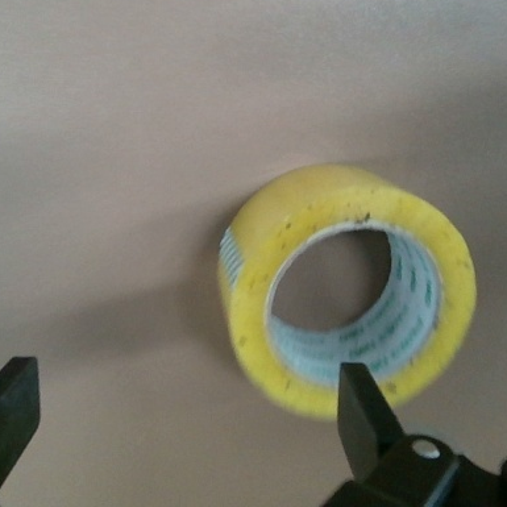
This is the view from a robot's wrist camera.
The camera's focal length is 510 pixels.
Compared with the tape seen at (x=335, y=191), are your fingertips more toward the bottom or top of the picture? The fingertips are closer to the bottom edge than the tape seen at (x=335, y=191).
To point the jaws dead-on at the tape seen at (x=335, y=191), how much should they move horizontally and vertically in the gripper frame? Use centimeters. To center the tape seen at (x=335, y=191) on the tool axis, the gripper moves 5.7 centimeters to the right and 6.0 centimeters up.
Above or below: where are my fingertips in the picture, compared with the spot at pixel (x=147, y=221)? The fingertips appear below the spot at pixel (x=147, y=221) in the picture.
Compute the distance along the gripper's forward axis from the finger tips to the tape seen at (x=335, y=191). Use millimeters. That'd be 50 millimeters.
